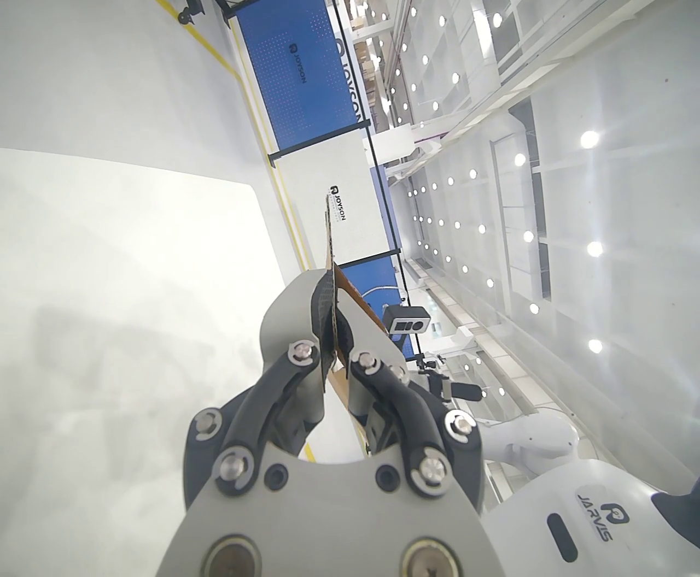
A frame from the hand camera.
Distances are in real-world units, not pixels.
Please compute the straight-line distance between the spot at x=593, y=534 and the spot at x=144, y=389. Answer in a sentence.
My estimate is 589 millimeters.

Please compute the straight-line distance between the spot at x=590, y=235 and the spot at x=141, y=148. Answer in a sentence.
My estimate is 5232 millimeters.

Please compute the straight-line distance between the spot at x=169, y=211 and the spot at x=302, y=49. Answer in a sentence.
My estimate is 3326 millimeters.

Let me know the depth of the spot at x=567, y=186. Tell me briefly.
Roughly 3702 millimeters from the viewpoint.

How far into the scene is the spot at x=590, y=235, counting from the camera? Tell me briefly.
Maybe 3595 millimeters.

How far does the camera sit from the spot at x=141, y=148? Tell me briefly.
Maybe 1149 millimeters.

